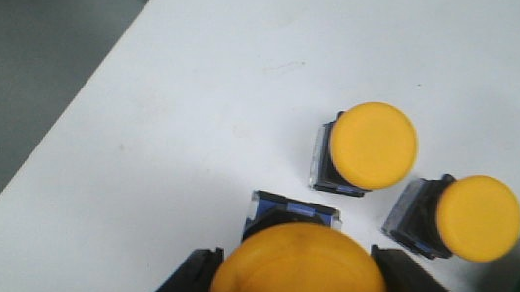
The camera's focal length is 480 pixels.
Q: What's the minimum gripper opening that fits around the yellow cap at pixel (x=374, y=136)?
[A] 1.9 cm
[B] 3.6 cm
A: [B] 3.6 cm
